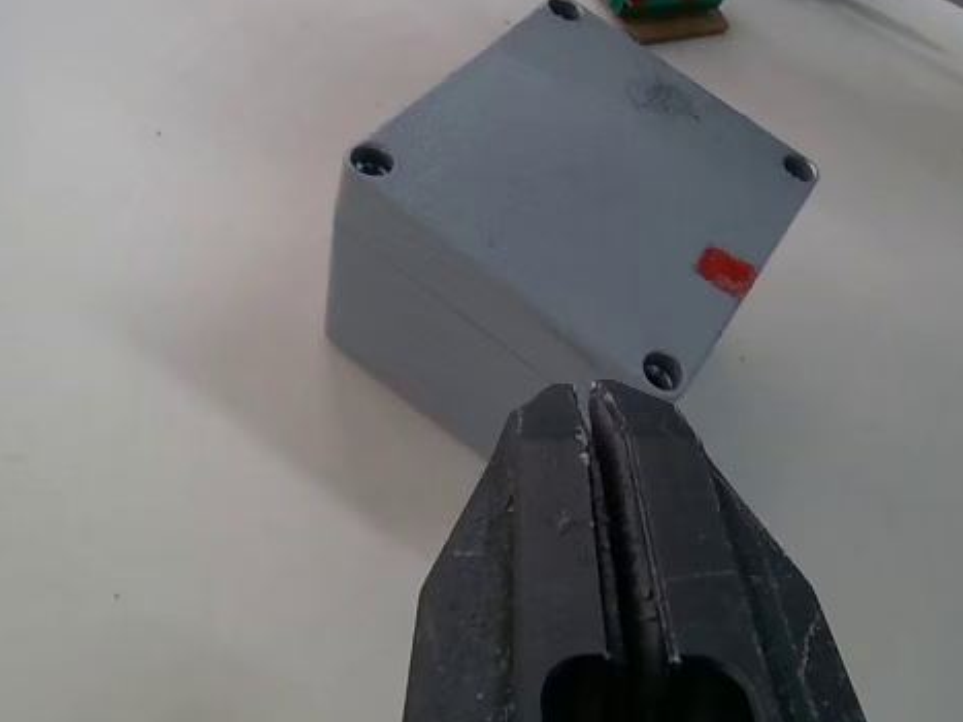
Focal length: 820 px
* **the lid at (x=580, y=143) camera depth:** 0.157 m
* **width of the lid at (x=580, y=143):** 0.070 m
